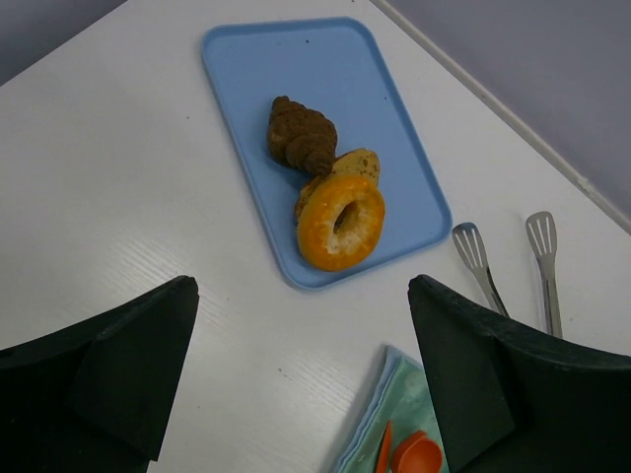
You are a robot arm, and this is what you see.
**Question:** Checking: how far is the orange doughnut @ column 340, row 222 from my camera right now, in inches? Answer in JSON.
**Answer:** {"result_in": 15.0}

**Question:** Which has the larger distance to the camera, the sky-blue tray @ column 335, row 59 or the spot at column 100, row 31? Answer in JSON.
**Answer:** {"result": "sky-blue tray @ column 335, row 59"}

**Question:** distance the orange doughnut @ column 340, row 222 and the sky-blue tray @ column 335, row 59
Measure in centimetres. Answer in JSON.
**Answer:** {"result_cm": 22.1}

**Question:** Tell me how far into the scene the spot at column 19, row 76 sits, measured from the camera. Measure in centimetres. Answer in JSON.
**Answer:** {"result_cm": 34.8}

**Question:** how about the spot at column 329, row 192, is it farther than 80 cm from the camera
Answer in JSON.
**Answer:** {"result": false}

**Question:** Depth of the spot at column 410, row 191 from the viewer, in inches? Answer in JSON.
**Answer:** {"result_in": 17.8}

